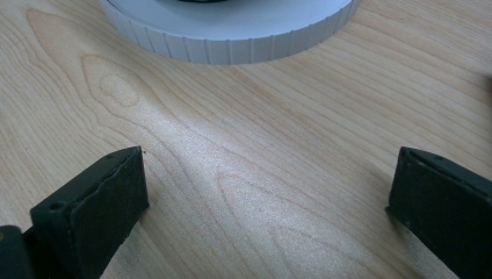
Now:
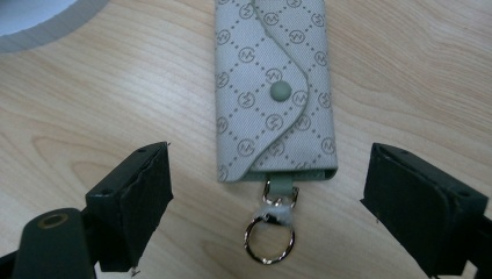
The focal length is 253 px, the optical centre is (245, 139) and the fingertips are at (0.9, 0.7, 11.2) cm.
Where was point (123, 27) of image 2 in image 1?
[351, 63]
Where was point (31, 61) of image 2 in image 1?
[233, 77]
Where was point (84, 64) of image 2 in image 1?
[300, 93]
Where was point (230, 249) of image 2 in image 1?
out of view
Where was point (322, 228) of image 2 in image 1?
out of view
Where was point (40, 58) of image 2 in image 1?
[243, 76]
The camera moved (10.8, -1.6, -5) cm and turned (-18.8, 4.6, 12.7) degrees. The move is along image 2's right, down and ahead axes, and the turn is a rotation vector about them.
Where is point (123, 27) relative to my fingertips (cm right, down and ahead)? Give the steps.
In image 1: (351, 63)
Lens distortion: small
Corrected for the turn = (351, 63) rotated by (18.8, -4.6, -12.7) degrees = (313, -61)
Parallax in x = 313 - 123 = 190 px
Pixels from centre = 313 - 245 = 68 px
Depth = (focal length * move right - pixels from centre * move ahead) / parallax = (253 * 10.8 - 68 * (-5)) / 190 = (2732.4 - (-340)) / 190 = 3072.4 / 190 = 16.2 cm
Right of the camera = (x - centre x) * depth / focal length = (123 - 245) * 16.2 / 253 = -7.8 cm
Down from the camera = (y - centre y) * depth / focal length = (27 - 139) * 16.2 / 253 = -7.2 cm
Offset = (right, down, depth) - fingertips = (-7.8, -7.2, 16.2) - (0.9, 0.7, 11.2) = (-8.7, -7.9, 5.0) cm
Between the fingers? no
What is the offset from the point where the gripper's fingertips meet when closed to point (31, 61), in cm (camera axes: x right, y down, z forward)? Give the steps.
In image 1: (233, 77)
Lens distortion: small
Corrected for the turn = (233, 77) rotated by (18.8, -4.6, -12.7) degrees = (183, -15)
Parallax in x = 183 - 31 = 152 px
Pixels from centre = 183 - 245 = -62 px
Depth = (focal length * move right - pixels from centre * move ahead) / parallax = (253 * 10.8 - (-62) * (-5)) / 152 = (2732.4 - 310) / 152 = 2422.4 / 152 = 15.9 cm
Right of the camera ~ -13.6 cm
Down from the camera ~ -5.0 cm
Offset = (right, down, depth) - fingertips = (-13.6, -5.0, 15.9) - (0.9, 0.7, 11.2) = (-14.5, -5.7, 4.7) cm
Between the fingers? no
